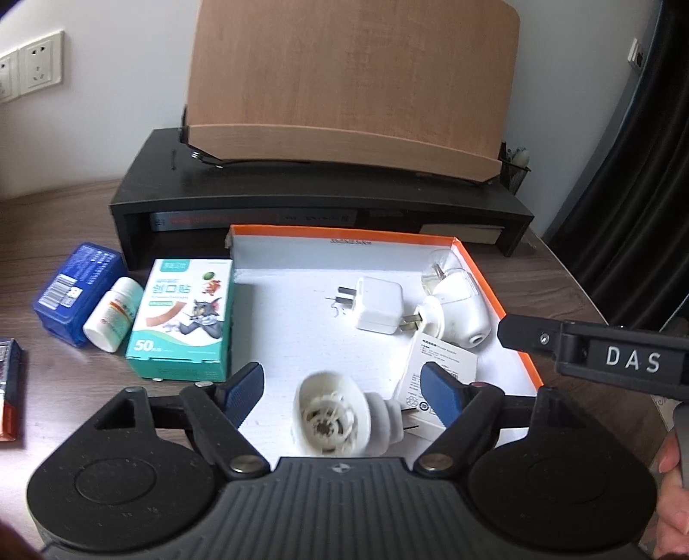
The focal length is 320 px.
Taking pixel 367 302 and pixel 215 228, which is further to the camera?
pixel 215 228

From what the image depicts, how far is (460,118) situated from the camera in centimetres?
33.4

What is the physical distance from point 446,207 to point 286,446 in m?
0.277

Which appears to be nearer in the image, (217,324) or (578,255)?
(217,324)

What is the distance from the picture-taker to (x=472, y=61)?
0.962 ft

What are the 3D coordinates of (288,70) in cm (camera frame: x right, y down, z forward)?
(-5.2, -21.6, 25.4)

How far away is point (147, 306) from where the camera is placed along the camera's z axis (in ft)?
0.682

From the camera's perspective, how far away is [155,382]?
201 millimetres

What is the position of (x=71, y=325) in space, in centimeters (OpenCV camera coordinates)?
(-20.8, 2.4, 18.0)

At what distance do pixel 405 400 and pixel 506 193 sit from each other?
13.70 inches

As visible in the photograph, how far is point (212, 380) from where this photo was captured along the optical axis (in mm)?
208

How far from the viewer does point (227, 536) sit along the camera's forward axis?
0.038 meters

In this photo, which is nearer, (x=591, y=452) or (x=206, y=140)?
(x=591, y=452)

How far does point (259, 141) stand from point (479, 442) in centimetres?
29.5

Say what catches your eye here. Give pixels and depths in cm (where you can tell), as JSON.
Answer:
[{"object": "shallow tray", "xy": [287, 316], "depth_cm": 26.8}, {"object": "square white charger", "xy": [377, 304], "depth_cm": 26.1}, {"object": "small white bottle", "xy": [113, 319], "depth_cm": 19.5}, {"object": "dark curtain", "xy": [637, 172]}, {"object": "blue box", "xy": [80, 291], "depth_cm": 19.7}]

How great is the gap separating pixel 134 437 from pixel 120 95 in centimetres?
45.3

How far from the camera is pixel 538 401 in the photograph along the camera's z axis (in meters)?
0.081

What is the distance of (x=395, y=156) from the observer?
0.326 meters
